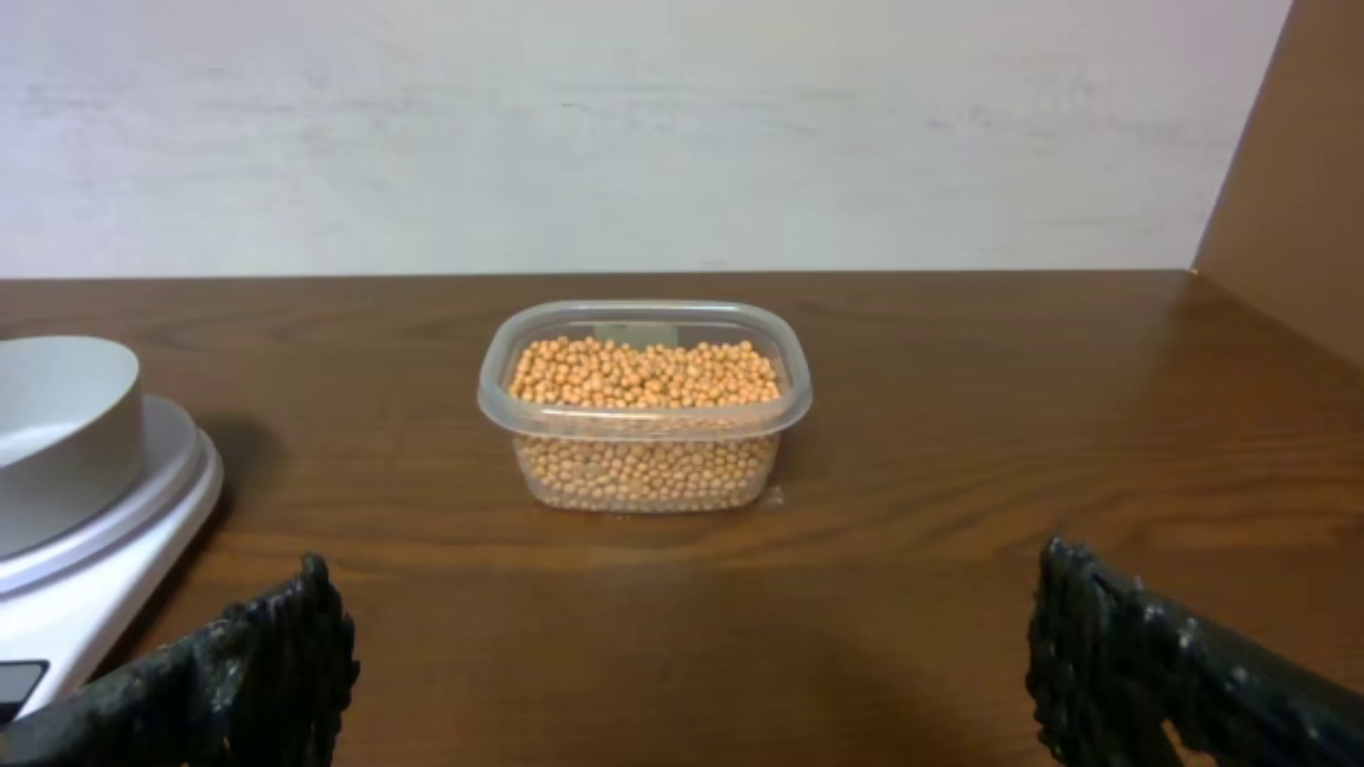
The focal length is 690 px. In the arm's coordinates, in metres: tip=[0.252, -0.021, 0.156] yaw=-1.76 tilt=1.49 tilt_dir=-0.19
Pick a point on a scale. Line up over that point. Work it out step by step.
Scale: pixel (77, 582)
Spot straight below the gripper: below the picture
Offset right in the picture ~ -0.241 m
Offset up in the picture ~ 0.135 m
Picture right, in the arm's axes = (cos(yaw), sin(yaw)) = (cos(-1.76), sin(-1.76)) = (-0.188, -0.982)
Picture up, in the arm's axes = (-sin(yaw), cos(yaw)) = (0.982, -0.188)
Move = offset right * picture right + offset up * picture up = -0.241 * (-0.188, -0.982) + 0.135 * (0.982, -0.188) = (0.178, 0.211) m
Goal = tip + move = (0.252, -0.021) + (0.178, 0.211) = (0.430, 0.190) m
Distance to move = sqrt(0.178**2 + 0.211**2) = 0.276 m
Already lined up (within 0.02 m)? 0.276 >= 0.02, so no
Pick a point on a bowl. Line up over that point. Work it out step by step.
Bowl: pixel (73, 457)
Spot straight below the gripper: below the picture
Offset right in the picture ~ -0.231 m
Offset up in the picture ~ 0.147 m
Picture right, in the arm's axes = (cos(yaw), sin(yaw)) = (cos(-1.76), sin(-1.76)) = (-0.188, -0.982)
Picture up, in the arm's axes = (-sin(yaw), cos(yaw)) = (0.982, -0.188)
Move = offset right * picture right + offset up * picture up = -0.231 * (-0.188, -0.982) + 0.147 * (0.982, -0.188) = (0.188, 0.199) m
Goal = tip + move = (0.252, -0.021) + (0.188, 0.199) = (0.440, 0.178) m
Distance to move = sqrt(0.188**2 + 0.199**2) = 0.274 m
Already lined up (within 0.02 m)? 0.274 >= 0.02, so no
